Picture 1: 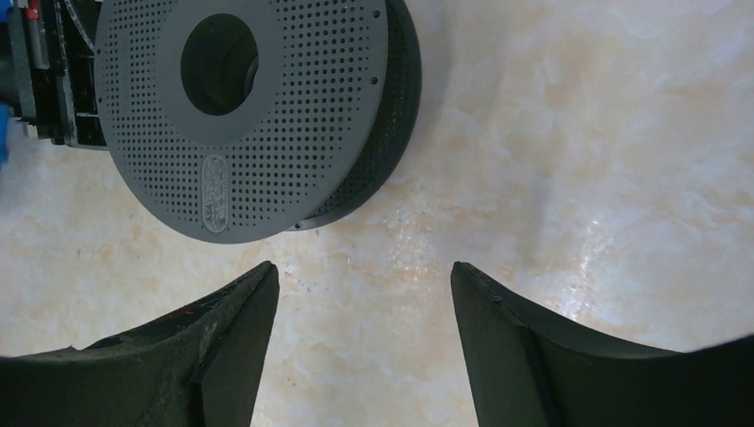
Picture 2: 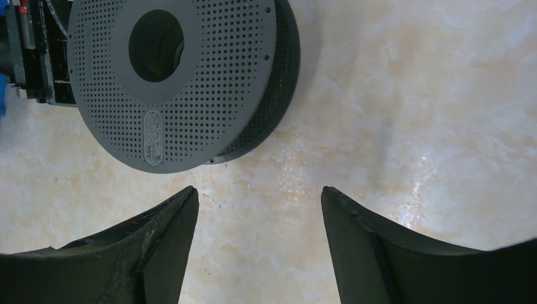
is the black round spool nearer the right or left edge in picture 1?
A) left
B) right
A) left
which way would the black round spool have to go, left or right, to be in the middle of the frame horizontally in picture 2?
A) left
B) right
B) right
